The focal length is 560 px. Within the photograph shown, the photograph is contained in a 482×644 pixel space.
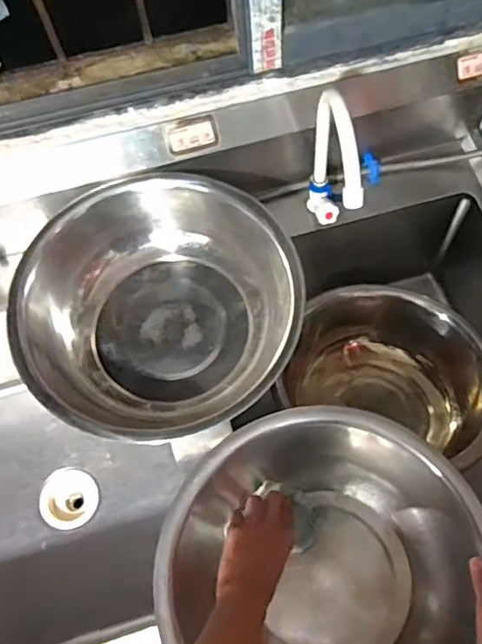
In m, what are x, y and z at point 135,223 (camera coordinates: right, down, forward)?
(-0.148, -0.139, 0.811)

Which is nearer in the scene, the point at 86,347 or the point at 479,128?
the point at 86,347

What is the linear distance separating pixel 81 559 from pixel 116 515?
92mm

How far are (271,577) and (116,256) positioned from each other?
0.477 m

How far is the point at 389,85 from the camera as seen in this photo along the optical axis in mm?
871

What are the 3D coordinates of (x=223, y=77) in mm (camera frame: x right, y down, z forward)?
(-23, -358, 838)

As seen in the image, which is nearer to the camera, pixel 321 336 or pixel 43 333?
pixel 43 333

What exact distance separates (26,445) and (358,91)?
88.4 cm

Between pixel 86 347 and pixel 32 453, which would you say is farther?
pixel 32 453

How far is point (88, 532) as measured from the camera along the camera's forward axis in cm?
103.0

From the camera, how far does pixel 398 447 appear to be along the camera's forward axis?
0.684 metres

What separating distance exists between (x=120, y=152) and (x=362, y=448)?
548 millimetres

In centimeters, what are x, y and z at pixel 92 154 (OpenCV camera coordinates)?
(-21.4, -24.3, 84.4)

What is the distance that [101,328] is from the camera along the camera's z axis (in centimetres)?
87.8

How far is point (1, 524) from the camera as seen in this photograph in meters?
1.043

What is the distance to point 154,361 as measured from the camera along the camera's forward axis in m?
0.848

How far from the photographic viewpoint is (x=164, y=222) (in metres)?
0.804

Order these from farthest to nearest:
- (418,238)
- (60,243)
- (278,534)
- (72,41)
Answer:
(72,41) → (418,238) → (60,243) → (278,534)

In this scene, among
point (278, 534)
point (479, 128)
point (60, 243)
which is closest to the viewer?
point (278, 534)

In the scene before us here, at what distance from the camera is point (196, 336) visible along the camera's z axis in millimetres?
859

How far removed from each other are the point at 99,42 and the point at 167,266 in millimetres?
872

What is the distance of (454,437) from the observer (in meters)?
0.888

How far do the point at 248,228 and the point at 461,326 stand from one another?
1.370 ft
